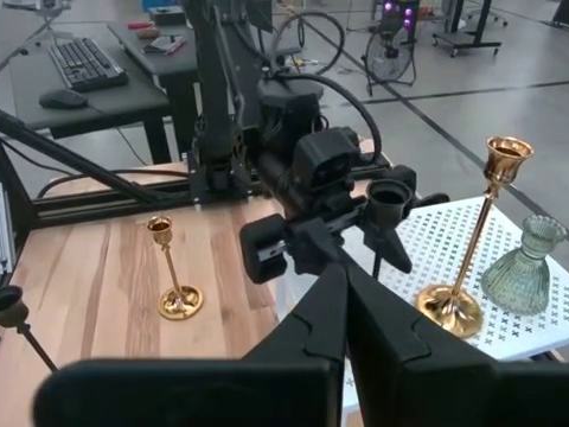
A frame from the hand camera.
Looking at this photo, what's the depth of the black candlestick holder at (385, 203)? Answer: It's about 35.8 cm away.
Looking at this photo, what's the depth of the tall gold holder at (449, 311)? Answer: It's about 37.1 cm away.
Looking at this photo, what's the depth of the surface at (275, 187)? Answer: It's about 40.6 cm away.
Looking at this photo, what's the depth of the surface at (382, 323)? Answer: It's about 6.9 cm away.
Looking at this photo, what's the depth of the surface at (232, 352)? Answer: It's about 53.5 cm away.
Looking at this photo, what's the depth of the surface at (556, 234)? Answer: It's about 34.9 cm away.
